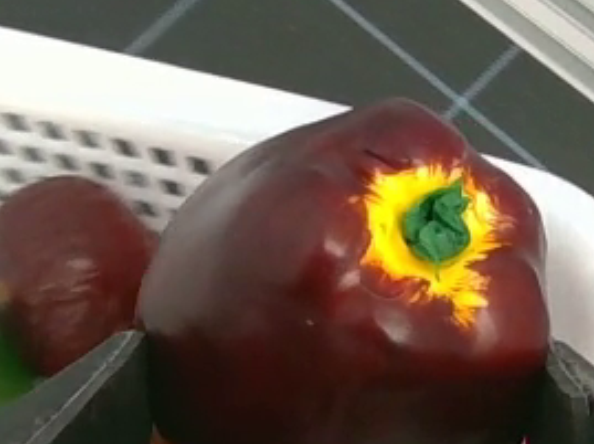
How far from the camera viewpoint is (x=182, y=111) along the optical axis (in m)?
0.214

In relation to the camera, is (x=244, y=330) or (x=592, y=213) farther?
(x=592, y=213)

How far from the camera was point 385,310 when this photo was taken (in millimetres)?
115

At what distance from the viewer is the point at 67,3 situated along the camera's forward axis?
0.353 meters

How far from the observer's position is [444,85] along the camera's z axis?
0.325 m

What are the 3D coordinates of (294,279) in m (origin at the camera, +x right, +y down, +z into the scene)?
(0.000, 0.008, 0.117)

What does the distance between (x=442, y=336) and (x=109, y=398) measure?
4.7 centimetres

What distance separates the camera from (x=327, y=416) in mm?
118

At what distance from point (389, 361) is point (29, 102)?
0.463 ft

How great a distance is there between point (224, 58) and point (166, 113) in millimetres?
128

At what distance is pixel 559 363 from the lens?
0.429 feet

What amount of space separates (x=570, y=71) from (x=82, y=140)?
19.1 centimetres

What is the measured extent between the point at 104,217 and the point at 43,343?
3.4cm

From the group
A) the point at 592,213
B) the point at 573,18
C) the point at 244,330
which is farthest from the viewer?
the point at 573,18

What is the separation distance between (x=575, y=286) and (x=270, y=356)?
10.0 centimetres

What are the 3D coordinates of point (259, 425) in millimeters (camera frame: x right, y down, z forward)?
(-5, 29, 123)

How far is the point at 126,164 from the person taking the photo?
23.2cm

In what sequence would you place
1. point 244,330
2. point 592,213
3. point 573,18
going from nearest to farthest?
point 244,330 < point 592,213 < point 573,18

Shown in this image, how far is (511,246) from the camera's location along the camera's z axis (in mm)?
128

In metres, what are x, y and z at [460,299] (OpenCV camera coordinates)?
(0.023, 0.011, 0.120)

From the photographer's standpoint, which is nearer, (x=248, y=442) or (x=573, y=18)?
(x=248, y=442)

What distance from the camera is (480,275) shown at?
12.3cm
